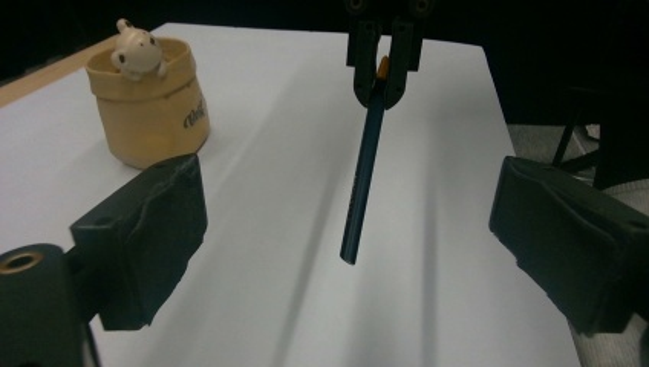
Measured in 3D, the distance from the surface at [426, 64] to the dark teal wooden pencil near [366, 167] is 33.6 cm.
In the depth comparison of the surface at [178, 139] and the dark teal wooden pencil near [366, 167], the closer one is the dark teal wooden pencil near [366, 167].
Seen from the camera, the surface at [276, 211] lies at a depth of 23.2 cm.
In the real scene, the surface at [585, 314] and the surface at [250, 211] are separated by 19.5 cm, point to point.
